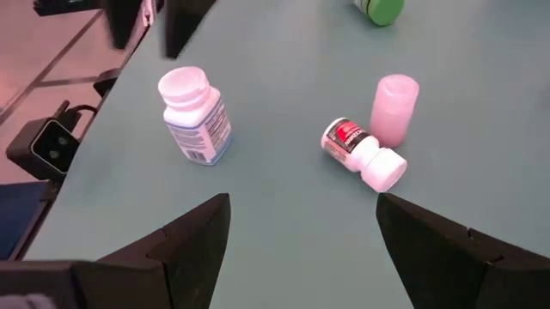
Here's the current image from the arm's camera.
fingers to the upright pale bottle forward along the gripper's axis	12.7 cm.
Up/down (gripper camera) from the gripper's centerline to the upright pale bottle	Up.
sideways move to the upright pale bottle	Right: 8.6 cm.
